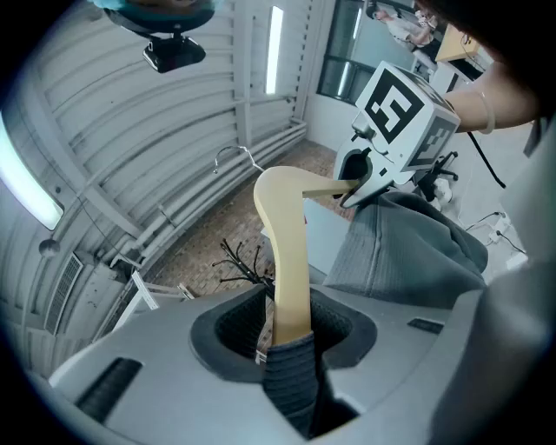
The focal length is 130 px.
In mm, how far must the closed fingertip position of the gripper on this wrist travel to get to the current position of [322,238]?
870

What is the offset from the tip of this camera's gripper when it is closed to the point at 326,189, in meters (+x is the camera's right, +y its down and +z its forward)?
(0.042, -0.087, 0.024)

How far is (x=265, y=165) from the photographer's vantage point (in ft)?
7.499

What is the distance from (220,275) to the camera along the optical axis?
1265mm

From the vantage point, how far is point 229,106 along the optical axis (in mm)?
1335

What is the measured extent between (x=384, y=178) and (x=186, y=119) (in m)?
1.807

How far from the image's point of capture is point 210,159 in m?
1.667

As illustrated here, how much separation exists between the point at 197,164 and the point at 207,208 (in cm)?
61.2

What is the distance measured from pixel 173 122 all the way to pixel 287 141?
2061 millimetres

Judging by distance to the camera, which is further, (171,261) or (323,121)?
(323,121)

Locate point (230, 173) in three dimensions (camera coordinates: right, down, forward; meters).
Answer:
(-0.673, -0.658, 1.675)

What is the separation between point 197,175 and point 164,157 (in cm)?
54.1

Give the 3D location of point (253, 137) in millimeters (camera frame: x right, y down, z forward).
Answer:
(-484, -1524, 2127)

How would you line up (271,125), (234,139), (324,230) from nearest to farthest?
(324,230)
(234,139)
(271,125)

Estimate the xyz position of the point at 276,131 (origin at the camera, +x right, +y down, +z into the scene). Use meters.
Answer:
(-0.071, -1.994, 2.580)

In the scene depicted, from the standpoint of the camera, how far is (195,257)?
1327 millimetres

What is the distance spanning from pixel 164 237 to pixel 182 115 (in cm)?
134.4

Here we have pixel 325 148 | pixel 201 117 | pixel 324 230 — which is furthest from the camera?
pixel 325 148

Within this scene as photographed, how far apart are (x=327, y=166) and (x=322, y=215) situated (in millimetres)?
1923

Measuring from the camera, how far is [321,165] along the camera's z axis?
248.5 centimetres

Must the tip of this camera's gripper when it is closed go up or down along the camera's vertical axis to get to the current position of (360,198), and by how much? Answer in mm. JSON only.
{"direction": "up", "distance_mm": 85}

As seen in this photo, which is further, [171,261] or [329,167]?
[329,167]

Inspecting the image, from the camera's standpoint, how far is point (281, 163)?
2365 mm

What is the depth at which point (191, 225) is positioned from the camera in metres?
1.528

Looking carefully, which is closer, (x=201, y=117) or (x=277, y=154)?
(x=201, y=117)

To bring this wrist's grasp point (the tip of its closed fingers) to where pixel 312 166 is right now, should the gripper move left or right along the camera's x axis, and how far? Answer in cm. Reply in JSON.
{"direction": "right", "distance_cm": 62.9}

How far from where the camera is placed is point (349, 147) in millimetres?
164
